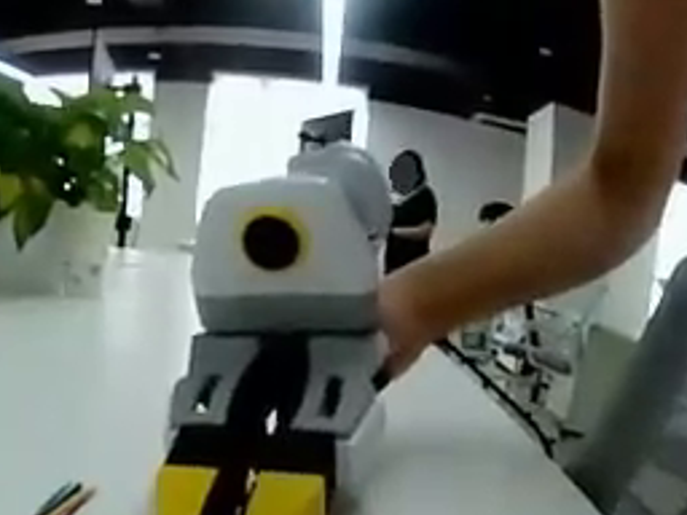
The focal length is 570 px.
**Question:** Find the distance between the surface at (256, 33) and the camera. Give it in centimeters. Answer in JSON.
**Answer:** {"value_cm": 511.3}

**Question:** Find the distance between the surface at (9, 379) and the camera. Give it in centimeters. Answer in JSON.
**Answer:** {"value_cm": 30.8}

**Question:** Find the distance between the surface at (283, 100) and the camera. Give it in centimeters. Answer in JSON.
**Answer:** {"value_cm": 573.5}

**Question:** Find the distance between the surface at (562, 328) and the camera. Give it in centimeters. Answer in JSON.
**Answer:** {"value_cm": 371.3}

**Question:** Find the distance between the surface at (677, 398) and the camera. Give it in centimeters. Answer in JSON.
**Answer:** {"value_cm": 29.0}

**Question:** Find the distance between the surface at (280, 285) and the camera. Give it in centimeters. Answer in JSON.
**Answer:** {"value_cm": 22.5}

